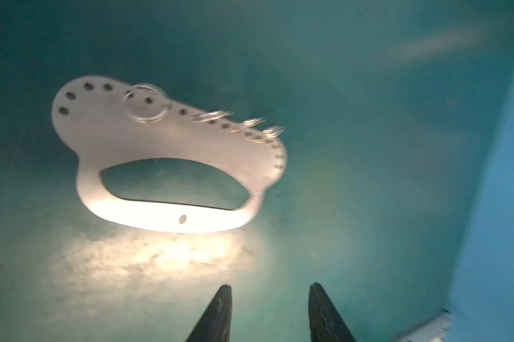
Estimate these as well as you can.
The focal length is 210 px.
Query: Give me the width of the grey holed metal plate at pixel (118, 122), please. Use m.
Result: 0.081 metres.
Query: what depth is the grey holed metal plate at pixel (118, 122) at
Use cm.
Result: 12.3 centimetres.
